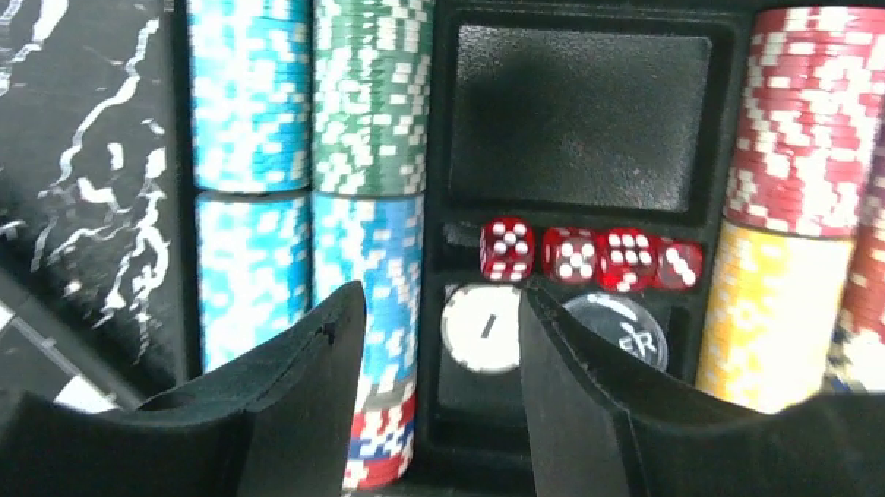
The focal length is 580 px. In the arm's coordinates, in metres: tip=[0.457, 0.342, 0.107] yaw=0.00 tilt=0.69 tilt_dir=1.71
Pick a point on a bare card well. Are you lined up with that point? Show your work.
Bare card well: pixel (582, 98)
Going straight down, the gripper lands at: (464, 235)
Error right in the picture: about 0.044 m
Error up in the picture: about 0.052 m
Picture right, in the arm's axes = (cos(yaw), sin(yaw)) = (cos(0.00), sin(0.00)) = (1.000, 0.000)
Picture up, in the arm's axes = (-sin(yaw), cos(yaw)) = (0.000, 1.000)
Move = error right * picture right + error up * picture up = 0.044 * (1.000, 0.000) + 0.052 * (0.000, 1.000) = (0.044, 0.052) m
New position = tip + move = (0.457, 0.342) + (0.044, 0.052) = (0.501, 0.394) m
Distance to move = sqrt(0.044^2 + 0.052^2) = 0.068 m
Lined up (within 0.02 m)? 0.068 >= 0.02, so no
